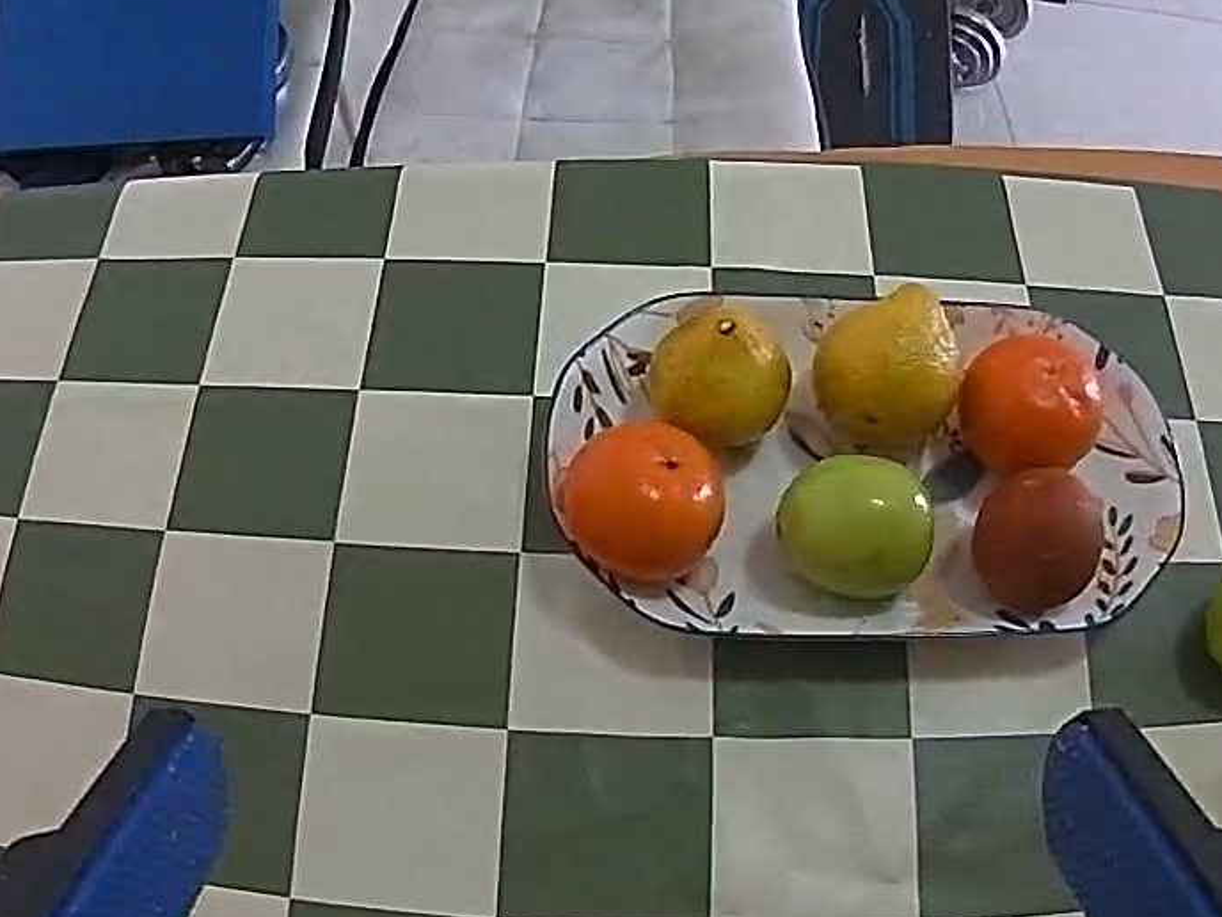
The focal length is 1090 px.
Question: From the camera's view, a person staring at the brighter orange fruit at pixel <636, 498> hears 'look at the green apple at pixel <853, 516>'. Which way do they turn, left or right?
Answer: right

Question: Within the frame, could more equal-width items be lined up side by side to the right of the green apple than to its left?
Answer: no

